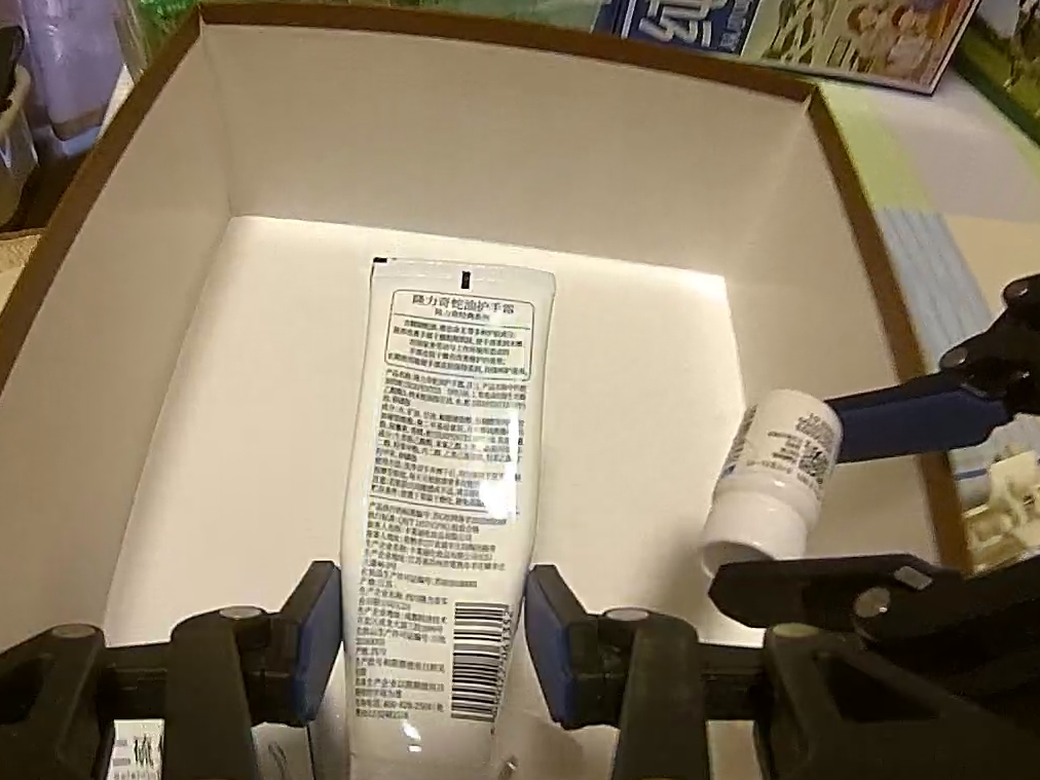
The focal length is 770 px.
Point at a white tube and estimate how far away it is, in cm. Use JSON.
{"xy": [442, 476], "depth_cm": 16.0}
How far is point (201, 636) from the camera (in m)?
0.099
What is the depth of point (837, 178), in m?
0.236
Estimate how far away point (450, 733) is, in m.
0.143
